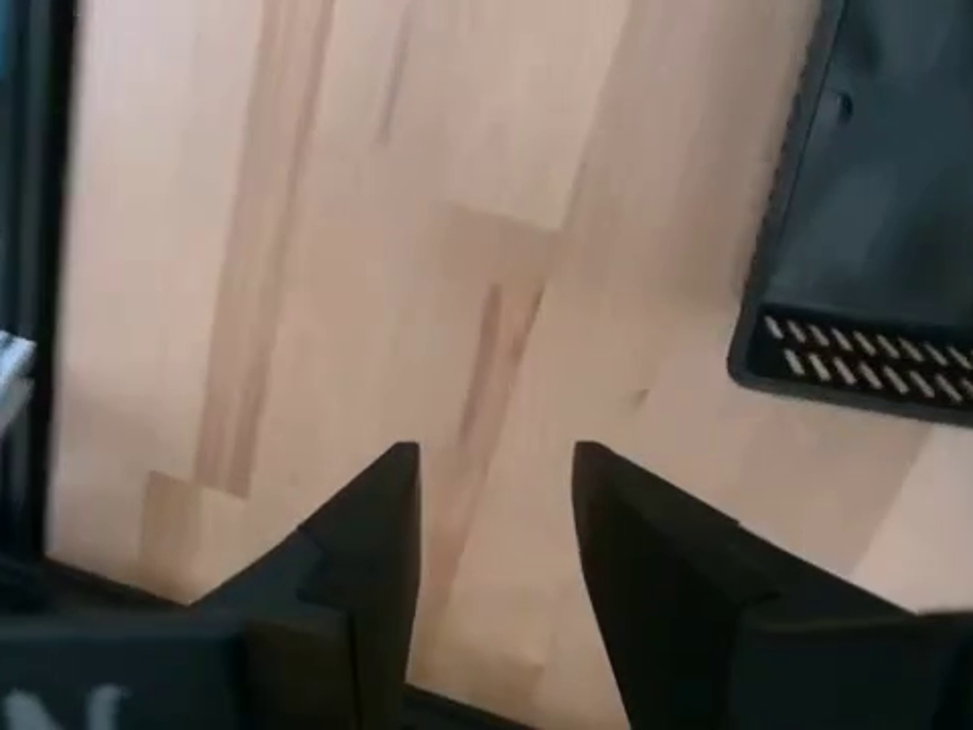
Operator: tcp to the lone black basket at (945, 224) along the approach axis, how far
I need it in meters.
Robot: 0.111 m ahead.
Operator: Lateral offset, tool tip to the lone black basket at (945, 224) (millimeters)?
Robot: 145 mm to the right, approximately.
